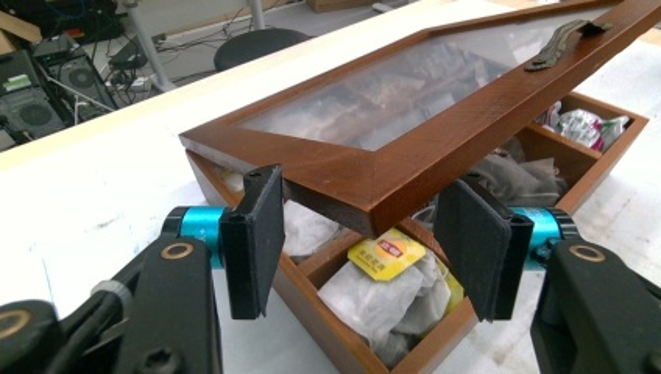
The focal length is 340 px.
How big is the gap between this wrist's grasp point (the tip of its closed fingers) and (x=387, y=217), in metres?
0.031

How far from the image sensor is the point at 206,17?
5.544ft

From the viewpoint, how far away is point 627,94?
0.348 m

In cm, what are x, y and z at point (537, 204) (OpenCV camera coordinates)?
(12.2, 1.0, 19.9)

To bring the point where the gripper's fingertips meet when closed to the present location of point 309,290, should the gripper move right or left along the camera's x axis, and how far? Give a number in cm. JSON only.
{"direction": "left", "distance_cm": 1.9}

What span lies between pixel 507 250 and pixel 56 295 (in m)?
0.262

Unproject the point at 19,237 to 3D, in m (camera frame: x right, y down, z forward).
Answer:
(-0.231, 0.037, 0.249)

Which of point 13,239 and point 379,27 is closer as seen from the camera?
point 13,239

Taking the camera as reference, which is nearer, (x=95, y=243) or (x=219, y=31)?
(x=95, y=243)

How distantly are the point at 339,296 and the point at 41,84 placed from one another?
4.844 ft

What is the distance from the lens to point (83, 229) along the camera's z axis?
9.88 inches

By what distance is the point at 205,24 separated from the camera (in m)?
2.411

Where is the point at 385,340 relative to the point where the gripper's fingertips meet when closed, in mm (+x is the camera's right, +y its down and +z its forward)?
(13, 57, 28)

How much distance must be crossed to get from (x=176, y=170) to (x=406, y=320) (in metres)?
0.233

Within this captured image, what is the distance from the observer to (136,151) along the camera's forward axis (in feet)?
1.035

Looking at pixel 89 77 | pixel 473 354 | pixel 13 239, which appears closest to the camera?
pixel 473 354

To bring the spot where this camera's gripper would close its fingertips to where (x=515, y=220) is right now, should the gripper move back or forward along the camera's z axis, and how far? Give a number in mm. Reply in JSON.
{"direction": "back", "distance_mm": 39}

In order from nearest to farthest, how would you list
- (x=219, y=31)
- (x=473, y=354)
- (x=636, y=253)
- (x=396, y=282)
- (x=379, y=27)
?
(x=396, y=282), (x=473, y=354), (x=636, y=253), (x=379, y=27), (x=219, y=31)

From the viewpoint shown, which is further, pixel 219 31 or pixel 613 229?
pixel 219 31

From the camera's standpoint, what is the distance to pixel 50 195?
27.9cm

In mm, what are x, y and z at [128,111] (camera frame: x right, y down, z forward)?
(-227, -85, 378)

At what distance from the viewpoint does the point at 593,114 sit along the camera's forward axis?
0.811 feet

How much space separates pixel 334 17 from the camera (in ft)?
8.019

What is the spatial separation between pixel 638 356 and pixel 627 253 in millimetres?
229

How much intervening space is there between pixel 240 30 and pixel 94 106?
4.203ft

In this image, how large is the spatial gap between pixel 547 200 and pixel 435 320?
10.9cm

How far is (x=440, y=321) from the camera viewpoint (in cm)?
14.8
